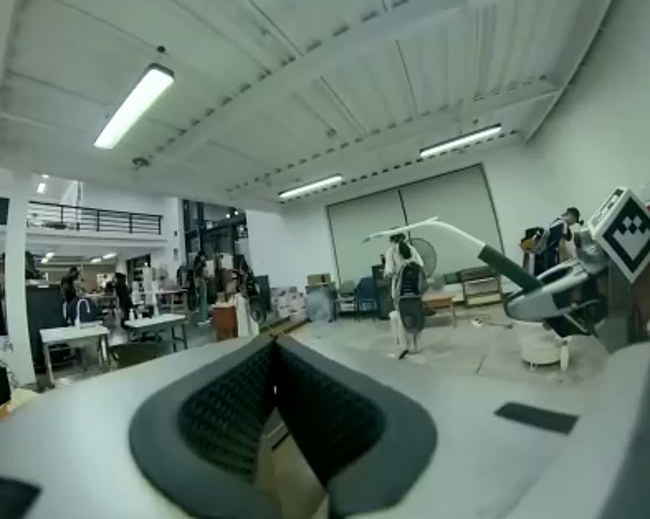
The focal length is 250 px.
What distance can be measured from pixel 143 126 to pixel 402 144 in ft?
12.423

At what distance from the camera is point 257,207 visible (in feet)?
16.337

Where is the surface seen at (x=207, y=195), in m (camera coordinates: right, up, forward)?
(-2.110, 1.125, 4.072)

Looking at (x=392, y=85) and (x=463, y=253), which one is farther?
(x=463, y=253)

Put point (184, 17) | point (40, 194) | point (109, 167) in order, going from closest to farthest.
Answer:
point (184, 17) → point (109, 167) → point (40, 194)

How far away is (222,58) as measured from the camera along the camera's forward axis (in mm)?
1422

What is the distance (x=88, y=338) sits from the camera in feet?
6.460

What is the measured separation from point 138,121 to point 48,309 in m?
2.497

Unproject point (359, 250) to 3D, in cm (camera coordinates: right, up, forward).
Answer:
(75.1, 18.8, 547.9)

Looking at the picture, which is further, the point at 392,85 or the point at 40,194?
the point at 40,194

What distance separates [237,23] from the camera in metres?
1.145

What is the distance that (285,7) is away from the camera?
1.121 meters

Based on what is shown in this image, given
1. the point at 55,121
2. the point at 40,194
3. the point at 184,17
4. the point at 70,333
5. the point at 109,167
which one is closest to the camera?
the point at 184,17

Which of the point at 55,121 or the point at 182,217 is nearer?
the point at 55,121

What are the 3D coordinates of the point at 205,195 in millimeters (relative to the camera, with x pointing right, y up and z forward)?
(-2125, 1117, 4036)

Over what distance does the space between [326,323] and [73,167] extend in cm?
520.0

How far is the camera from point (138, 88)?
1.114m

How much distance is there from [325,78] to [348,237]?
3771mm

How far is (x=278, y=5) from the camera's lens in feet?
3.588

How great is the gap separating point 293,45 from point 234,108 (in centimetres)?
81.7

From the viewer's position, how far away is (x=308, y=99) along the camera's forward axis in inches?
88.79

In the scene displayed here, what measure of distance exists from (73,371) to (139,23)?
11.718ft

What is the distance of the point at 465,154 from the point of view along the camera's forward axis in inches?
182.18
